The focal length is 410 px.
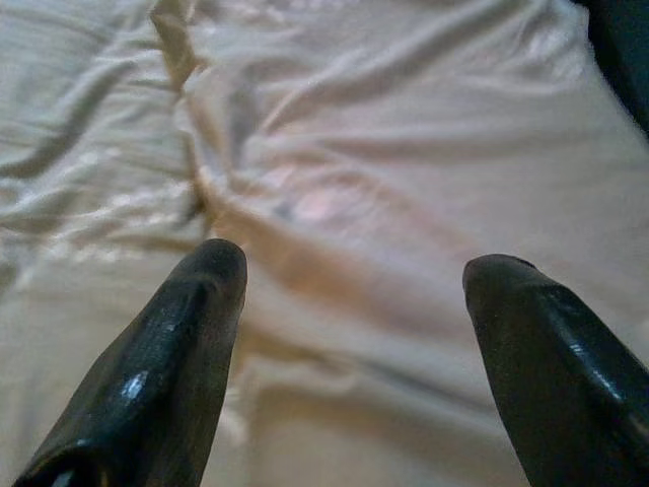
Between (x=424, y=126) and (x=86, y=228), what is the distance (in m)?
0.265

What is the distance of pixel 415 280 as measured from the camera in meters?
0.222

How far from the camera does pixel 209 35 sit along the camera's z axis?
31.6 cm

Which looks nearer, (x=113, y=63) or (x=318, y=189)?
(x=318, y=189)

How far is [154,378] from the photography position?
57mm

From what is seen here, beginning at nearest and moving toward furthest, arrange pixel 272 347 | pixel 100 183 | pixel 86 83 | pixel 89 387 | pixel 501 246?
pixel 89 387
pixel 272 347
pixel 501 246
pixel 100 183
pixel 86 83

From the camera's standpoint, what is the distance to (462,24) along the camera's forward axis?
362 millimetres

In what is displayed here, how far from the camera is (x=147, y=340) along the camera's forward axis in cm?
6.2

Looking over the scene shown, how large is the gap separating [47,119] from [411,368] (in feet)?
1.178

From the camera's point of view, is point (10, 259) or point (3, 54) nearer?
point (10, 259)

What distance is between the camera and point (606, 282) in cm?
24.8

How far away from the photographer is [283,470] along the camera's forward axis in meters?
0.197

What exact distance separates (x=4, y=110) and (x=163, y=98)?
0.416 ft

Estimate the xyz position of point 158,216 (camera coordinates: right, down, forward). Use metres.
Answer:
(-0.135, -0.021, 0.327)

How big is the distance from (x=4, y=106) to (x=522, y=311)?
0.427 m

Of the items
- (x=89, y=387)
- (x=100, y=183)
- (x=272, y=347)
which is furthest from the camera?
(x=100, y=183)

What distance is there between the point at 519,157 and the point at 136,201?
0.297 m

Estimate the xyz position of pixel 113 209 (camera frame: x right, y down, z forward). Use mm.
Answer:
(-169, -26, 321)

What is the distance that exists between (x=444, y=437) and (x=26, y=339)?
0.853ft

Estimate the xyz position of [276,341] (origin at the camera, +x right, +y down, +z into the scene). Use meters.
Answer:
(-0.026, 0.051, 0.210)

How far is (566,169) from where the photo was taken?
0.296 m

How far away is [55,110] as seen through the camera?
353mm

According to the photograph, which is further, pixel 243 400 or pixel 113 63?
pixel 113 63
